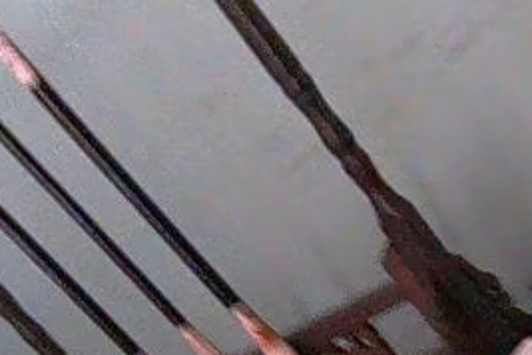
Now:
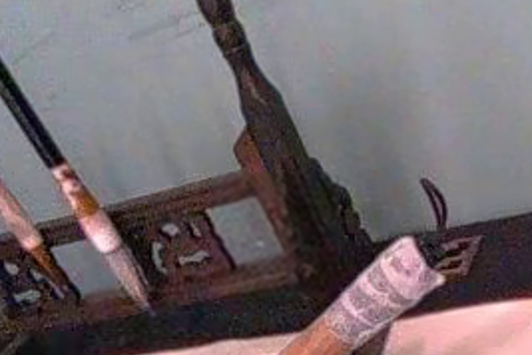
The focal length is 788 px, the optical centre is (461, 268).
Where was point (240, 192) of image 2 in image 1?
[395, 299]
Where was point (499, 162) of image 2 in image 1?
out of view
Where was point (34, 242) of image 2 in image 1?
out of view
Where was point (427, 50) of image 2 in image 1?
out of view
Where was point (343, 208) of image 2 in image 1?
[492, 292]
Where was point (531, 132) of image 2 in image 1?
out of view
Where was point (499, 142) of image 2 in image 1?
out of view
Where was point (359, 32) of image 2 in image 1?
[478, 121]
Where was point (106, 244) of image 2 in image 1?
out of view
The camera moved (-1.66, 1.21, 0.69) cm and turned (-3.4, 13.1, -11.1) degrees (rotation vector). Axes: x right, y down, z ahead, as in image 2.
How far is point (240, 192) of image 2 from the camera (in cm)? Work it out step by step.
Same point in image 1: (395, 299)
Lens distortion: small
With the camera's turn undone = (395, 299) rotated by (3.4, -13.1, 11.1) degrees = (207, 221)
Shift in x = 207 - 240 = -33 px
Pixels from centre = 207 - 461 = -254 px
Depth = (focal length * move right - pixels from centre * move ahead) / shift = (788 * (-1.66) - (-254) * 0.69) / (-33) = (-1308.08 - (-175.26)) / (-33) = -1132.82 / (-33) = 34.3 cm
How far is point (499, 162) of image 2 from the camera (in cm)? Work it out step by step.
Same point in image 1: out of view, so can't triangulate
Estimated depth ~ 44.2 cm
